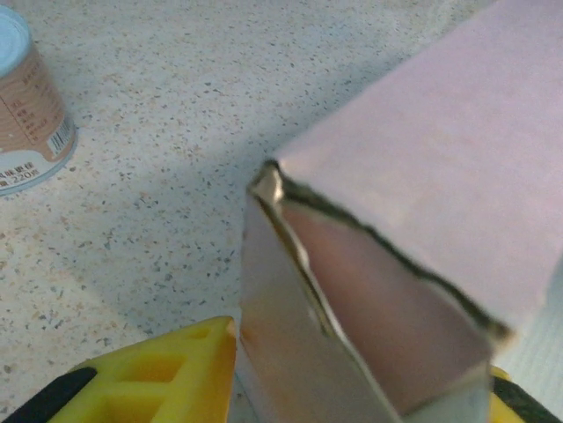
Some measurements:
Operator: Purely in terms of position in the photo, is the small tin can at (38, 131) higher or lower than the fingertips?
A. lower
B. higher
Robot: B
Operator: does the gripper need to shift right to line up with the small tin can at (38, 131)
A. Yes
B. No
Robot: B
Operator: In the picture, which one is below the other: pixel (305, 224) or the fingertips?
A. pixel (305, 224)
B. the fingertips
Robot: B
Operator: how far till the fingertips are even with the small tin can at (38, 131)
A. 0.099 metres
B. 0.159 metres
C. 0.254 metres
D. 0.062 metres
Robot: A
